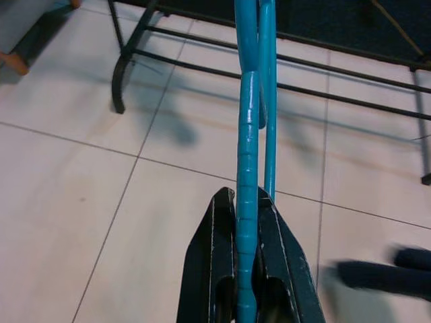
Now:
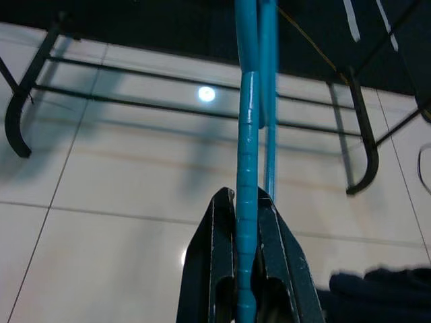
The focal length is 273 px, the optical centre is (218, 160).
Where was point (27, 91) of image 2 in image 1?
[130, 55]
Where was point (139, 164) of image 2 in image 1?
[215, 129]
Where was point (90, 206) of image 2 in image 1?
[171, 161]
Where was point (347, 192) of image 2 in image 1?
[422, 181]
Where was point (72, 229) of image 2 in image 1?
[155, 178]
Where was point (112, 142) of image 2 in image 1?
[192, 107]
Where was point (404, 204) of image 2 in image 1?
out of view
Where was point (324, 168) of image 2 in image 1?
[398, 153]
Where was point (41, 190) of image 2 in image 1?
[132, 142]
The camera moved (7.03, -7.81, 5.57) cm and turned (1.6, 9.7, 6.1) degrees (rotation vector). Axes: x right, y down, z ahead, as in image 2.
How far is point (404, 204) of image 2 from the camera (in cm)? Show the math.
In image 1: out of view, so can't triangulate
Estimated depth ≈ 93.0 cm
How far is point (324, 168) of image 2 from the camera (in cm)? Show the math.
In image 1: (398, 153)
Lens distortion: small
Without the rotation = (398, 153) rotated by (-1.6, -9.7, -6.1) degrees = (337, 146)
Parallax in y = 146 - 168 = -22 px
Pixels from centre = 146 - 160 = -14 px
Depth = (focal length × move down - pixels from centre × move ahead) / parallax = (273 × (-7.81) - (-14) × 5.57) / (-22) = (-2132.13 - (-77.98)) / (-22) = -2054.15 / (-22) = 93.4 cm
